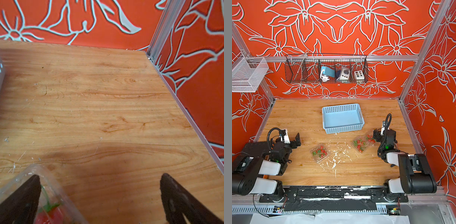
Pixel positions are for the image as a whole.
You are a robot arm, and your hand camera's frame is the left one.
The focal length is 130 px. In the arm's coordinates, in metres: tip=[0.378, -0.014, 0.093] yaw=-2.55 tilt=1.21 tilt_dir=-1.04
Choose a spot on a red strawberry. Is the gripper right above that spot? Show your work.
Red strawberry: at (49, 215)
Going straight down, the gripper lands at: (92, 201)
Offset right in the picture ≈ -0.047 m
Offset up in the picture ≈ -0.013 m
Picture right, in the arm's axes = (cos(yaw), sin(yaw)) = (cos(-2.55), sin(-2.55)) = (-0.830, -0.558)
Picture up, in the arm's axes = (-sin(yaw), cos(yaw)) = (0.558, -0.830)
Move = offset right × picture right + offset up × picture up = -0.047 × (-0.830, -0.558) + (-0.013) × (0.558, -0.830) = (0.032, 0.037) m
Target = tip + move = (0.378, -0.014) + (0.032, 0.037) = (0.410, 0.023) m
Distance to move = √(0.032² + 0.037²) = 0.049 m
Lined up (within 0.02 m)? 0.049 ≥ 0.02, so no
